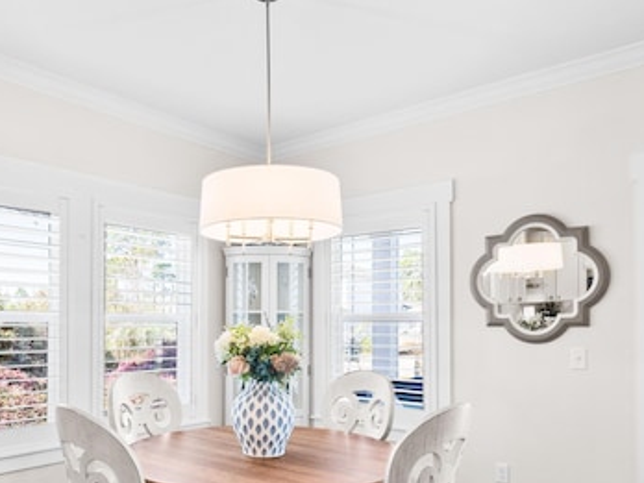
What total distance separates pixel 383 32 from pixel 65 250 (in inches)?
81.0

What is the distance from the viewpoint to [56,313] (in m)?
3.20

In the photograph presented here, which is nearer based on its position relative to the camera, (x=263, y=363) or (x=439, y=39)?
(x=263, y=363)

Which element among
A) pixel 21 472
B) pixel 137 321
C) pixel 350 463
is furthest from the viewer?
pixel 137 321

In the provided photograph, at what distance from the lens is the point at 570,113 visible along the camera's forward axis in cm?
355

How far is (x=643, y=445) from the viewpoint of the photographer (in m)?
3.10

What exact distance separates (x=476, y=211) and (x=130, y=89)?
2.21 metres

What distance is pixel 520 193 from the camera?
365cm

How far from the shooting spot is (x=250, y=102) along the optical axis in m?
3.85

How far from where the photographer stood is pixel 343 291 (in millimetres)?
4311

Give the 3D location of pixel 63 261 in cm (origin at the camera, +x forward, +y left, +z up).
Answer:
(328, 149, -12)

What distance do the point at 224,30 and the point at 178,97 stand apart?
2.95 feet

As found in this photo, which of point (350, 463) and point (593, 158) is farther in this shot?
point (593, 158)

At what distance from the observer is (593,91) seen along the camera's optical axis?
11.4 ft

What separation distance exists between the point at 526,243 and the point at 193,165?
2245 mm

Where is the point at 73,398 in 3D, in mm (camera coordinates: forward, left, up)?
(3212, 1446, -910)

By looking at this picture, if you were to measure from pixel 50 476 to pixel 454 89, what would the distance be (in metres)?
3.28

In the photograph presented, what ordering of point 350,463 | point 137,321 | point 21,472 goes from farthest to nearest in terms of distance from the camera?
point 137,321
point 21,472
point 350,463

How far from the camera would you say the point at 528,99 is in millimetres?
3691

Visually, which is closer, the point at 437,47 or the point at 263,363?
the point at 263,363

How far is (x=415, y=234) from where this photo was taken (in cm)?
404

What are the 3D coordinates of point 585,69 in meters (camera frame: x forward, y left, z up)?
(3.49, -1.38, 0.89)

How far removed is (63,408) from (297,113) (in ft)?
9.25
